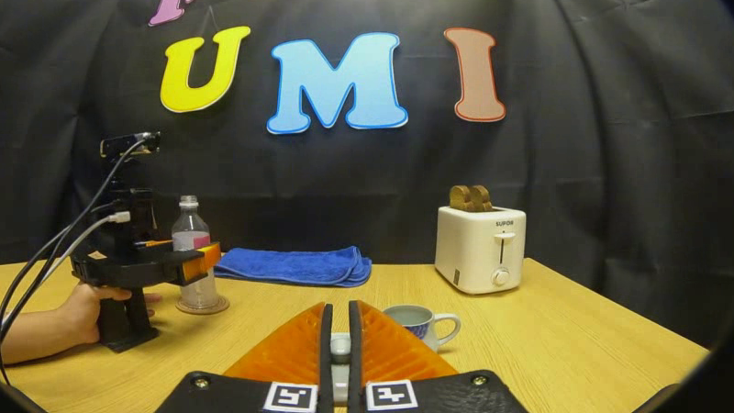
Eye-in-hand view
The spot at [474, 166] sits 68.8 centimeters from the camera.
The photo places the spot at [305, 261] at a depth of 63.7 centimeters.
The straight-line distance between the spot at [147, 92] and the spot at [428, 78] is 81.4 centimeters.
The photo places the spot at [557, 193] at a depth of 64.8 centimeters.
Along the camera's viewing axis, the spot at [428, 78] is 66.1 centimeters out.
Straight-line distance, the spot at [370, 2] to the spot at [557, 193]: 79.5 centimeters.
